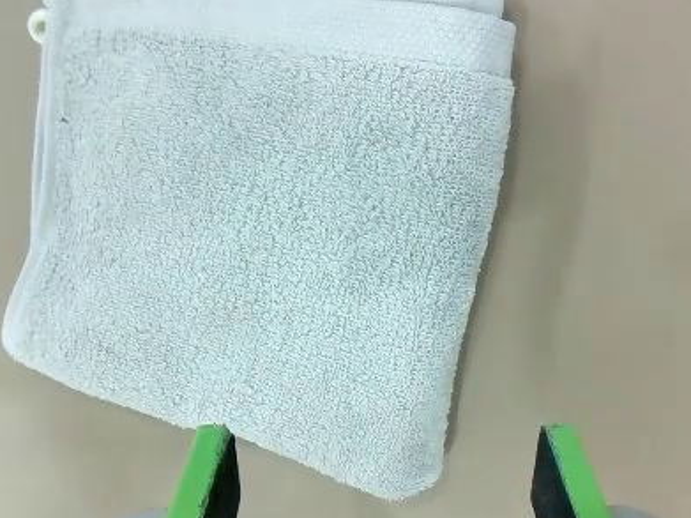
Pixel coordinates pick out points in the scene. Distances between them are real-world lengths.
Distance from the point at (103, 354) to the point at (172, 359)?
3.1 cm.
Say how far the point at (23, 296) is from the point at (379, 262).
15.6 cm.
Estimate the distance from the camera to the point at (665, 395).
20.8 cm.
